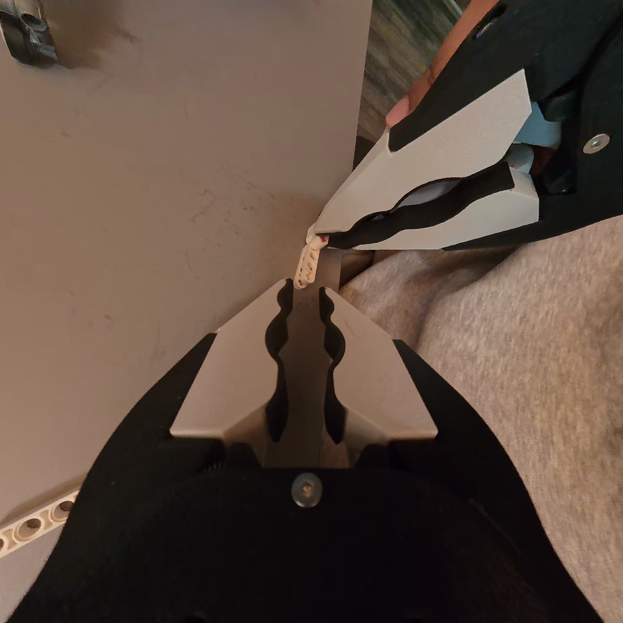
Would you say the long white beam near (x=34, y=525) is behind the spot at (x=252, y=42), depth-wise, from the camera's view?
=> Nope.
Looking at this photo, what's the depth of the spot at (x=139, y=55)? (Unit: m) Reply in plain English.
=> Relative to the camera, the spot at (x=139, y=55) sits at a depth of 0.143 metres.
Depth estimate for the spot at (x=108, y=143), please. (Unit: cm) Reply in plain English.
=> In camera coordinates, the spot at (x=108, y=143) has a depth of 12.5 centimetres.
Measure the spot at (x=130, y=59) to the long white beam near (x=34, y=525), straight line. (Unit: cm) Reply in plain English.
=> The distance of the spot at (x=130, y=59) from the long white beam near (x=34, y=525) is about 21.2 centimetres.
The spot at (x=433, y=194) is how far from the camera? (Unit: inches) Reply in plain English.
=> Looking through the camera, the spot at (x=433, y=194) is about 5.2 inches away.
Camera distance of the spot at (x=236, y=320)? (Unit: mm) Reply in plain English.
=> The spot at (x=236, y=320) sits 104 millimetres from the camera.
